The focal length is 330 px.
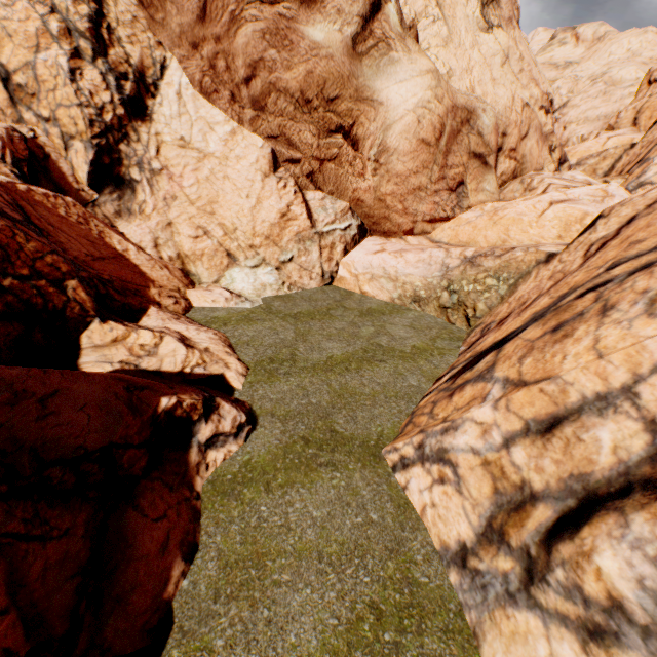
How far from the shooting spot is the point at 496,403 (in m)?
5.35

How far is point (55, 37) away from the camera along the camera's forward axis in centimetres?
1185

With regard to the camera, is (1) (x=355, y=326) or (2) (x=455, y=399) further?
(1) (x=355, y=326)

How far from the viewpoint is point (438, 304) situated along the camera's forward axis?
13016 mm

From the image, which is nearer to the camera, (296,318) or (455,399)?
(455,399)

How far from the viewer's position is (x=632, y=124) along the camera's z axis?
114ft

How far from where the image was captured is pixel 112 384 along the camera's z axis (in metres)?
5.79

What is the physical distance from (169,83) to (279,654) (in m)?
18.5

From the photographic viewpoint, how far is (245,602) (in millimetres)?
4398

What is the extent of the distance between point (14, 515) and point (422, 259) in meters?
14.1

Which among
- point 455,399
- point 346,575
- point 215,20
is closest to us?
point 346,575

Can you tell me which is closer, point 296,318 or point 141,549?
point 141,549

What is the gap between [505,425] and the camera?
511 cm

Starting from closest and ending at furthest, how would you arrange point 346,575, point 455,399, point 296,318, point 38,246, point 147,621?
point 147,621
point 346,575
point 455,399
point 38,246
point 296,318

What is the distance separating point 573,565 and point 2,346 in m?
10.0

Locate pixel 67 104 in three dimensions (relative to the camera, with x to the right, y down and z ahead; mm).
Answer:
(-9618, -8258, 12094)

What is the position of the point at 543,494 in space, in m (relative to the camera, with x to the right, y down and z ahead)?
(2.81, 2.16, 4.29)

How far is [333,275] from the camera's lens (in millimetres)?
15070

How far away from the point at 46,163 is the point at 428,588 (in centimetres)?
1685

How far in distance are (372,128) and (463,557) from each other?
51.3ft

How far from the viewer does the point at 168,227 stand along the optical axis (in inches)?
515

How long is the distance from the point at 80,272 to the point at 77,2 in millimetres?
11117

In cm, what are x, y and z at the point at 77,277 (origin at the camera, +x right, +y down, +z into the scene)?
(-632, -128, 827)
